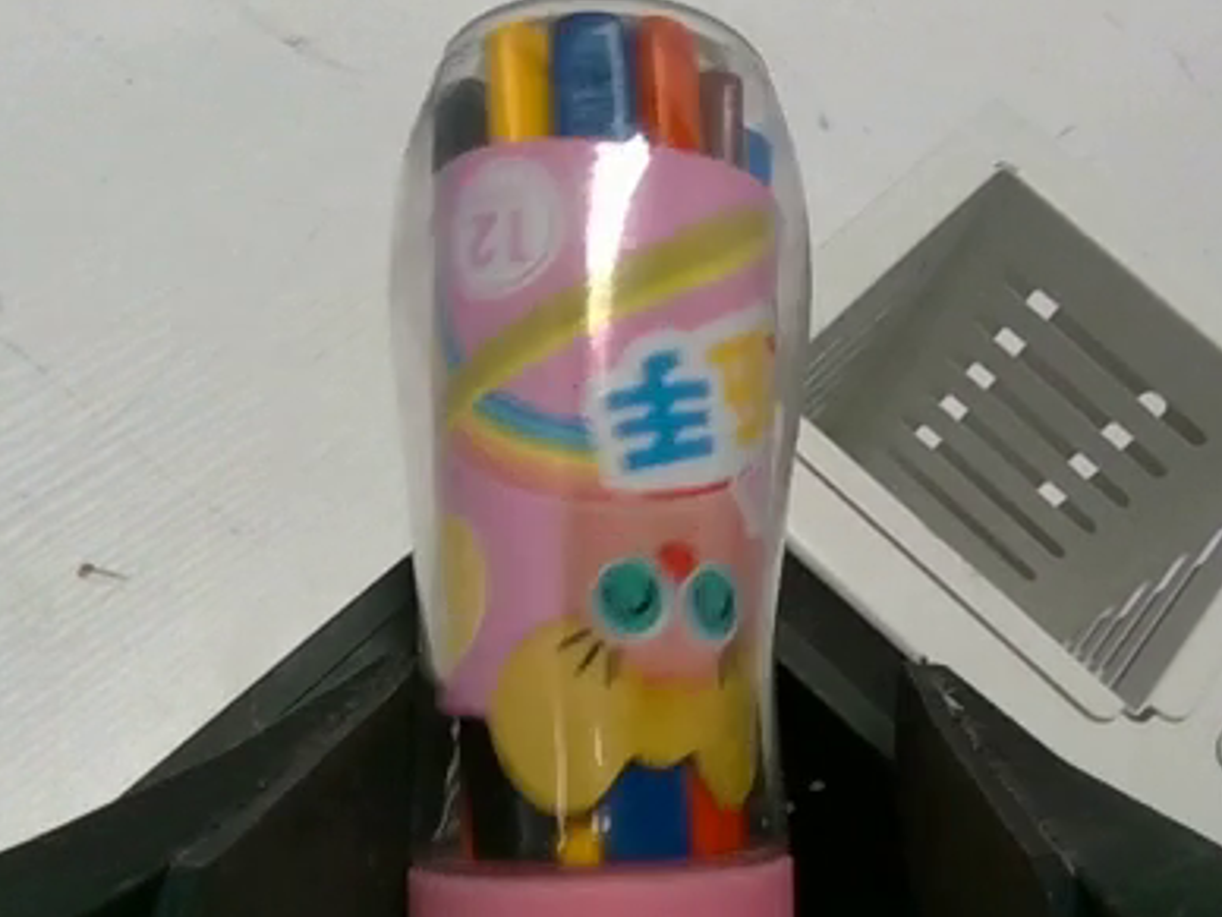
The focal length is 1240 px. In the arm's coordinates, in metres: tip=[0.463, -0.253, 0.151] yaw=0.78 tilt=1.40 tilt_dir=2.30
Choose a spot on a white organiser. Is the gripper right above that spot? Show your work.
White organiser: pixel (1078, 490)
Where the gripper would land: (656, 690)
Error right in the image ≈ 0.106 m
Error up in the image ≈ 0.083 m
Image right, in the arm's axes = (cos(yaw), sin(yaw)) = (cos(0.78), sin(0.78)) = (0.711, 0.703)
Image up, in the arm's axes = (-sin(yaw), cos(yaw)) = (-0.703, 0.711)
Move = error right · image right + error up · image up = 0.106 · (0.711, 0.703) + 0.083 · (-0.703, 0.711) = (0.017, 0.134) m
Goal = tip + move = (0.463, -0.253) + (0.017, 0.134) = (0.480, -0.119) m
Length of the move = √(0.017² + 0.134²) = 0.135 m
Lined up (within 0.02 m)? 0.135 ≥ 0.02, so no
